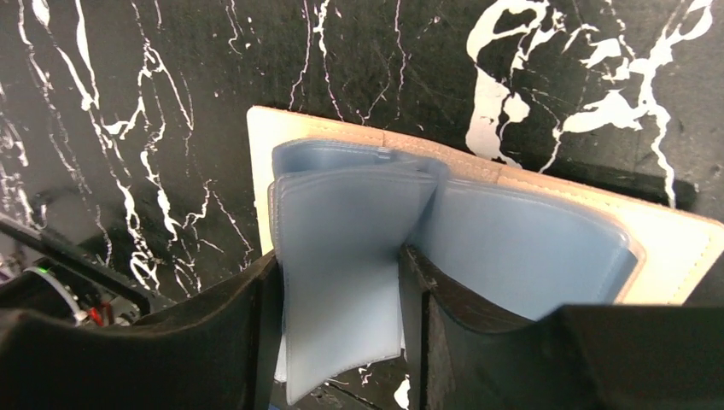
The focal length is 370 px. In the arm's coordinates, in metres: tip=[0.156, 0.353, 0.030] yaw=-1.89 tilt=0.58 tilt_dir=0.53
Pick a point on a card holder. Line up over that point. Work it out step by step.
Card holder: pixel (363, 198)
Going straight down, the gripper lands at: (343, 252)
Gap right in the image ≈ 0.010 m
Gap up in the image ≈ 0.027 m
Image right, in the arm's axes = (cos(yaw), sin(yaw)) = (cos(-1.89), sin(-1.89)) = (-0.314, -0.949)
Image up, in the arm's axes = (-sin(yaw), cos(yaw)) = (0.949, -0.314)
Move = gap right · image right + gap up · image up = 0.010 · (-0.314, -0.949) + 0.027 · (0.949, -0.314) = (0.022, -0.018) m
New position = tip + move = (0.156, 0.353) + (0.022, -0.018) = (0.178, 0.335) m
Distance to move = √(0.022² + (-0.018)²) = 0.028 m
Lined up before moving (within 0.02 m)? 0.028 ≥ 0.02, so no
